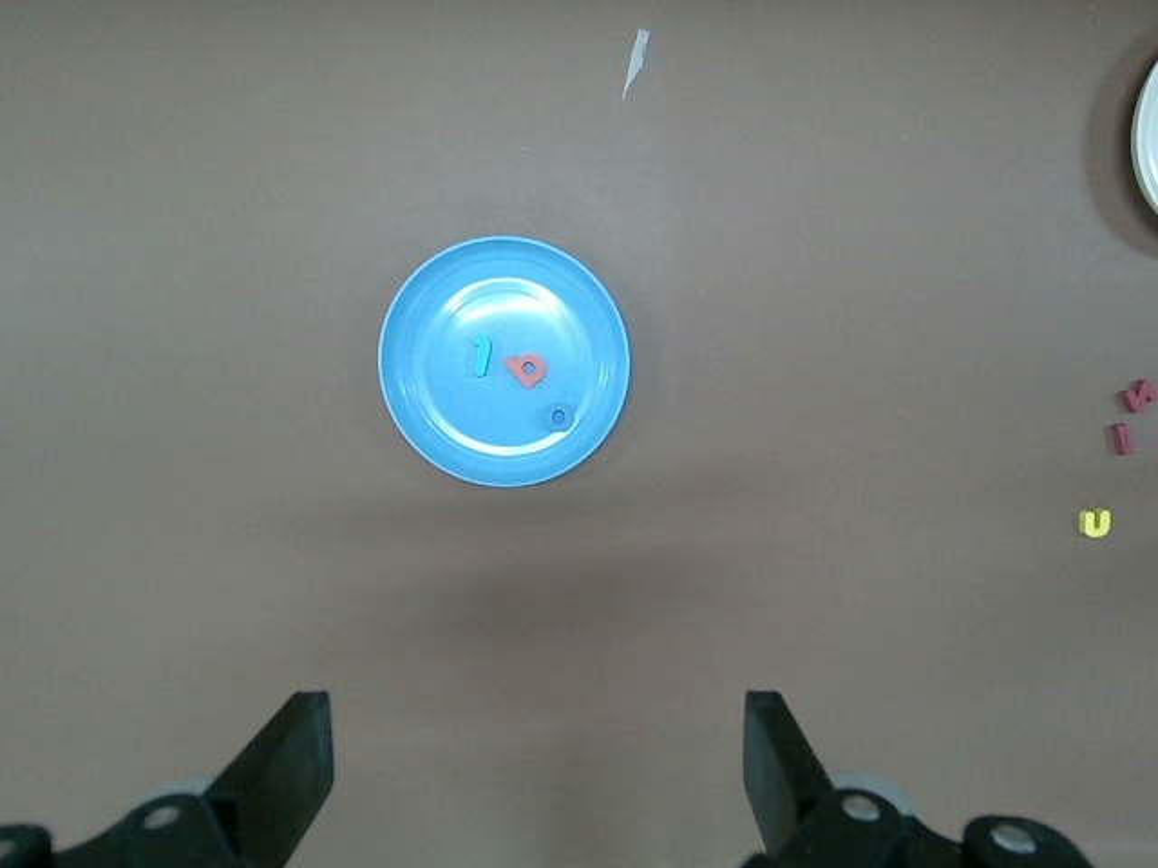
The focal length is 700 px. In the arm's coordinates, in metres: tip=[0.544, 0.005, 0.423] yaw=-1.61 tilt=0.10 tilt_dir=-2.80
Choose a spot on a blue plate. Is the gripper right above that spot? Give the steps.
Blue plate: at (503, 357)
Where the gripper would land: (553, 428)
Offset right in the image ~ -0.039 m
Offset up in the image ~ 0.059 m
Image right, in the arm's axes = (cos(yaw), sin(yaw)) = (cos(-1.61), sin(-1.61)) = (-0.039, -0.999)
Image up, in the arm's axes = (-sin(yaw), cos(yaw)) = (0.999, -0.039)
Move = offset right * image right + offset up * image up = -0.039 * (-0.039, -0.999) + 0.059 * (0.999, -0.039) = (0.060, 0.037) m
New position = tip + move = (0.544, 0.005) + (0.060, 0.037) = (0.604, 0.042) m
Distance to move = sqrt(0.060**2 + 0.037**2) = 0.070 m
Lined up (within 0.02 m)? 0.070 >= 0.02, so no
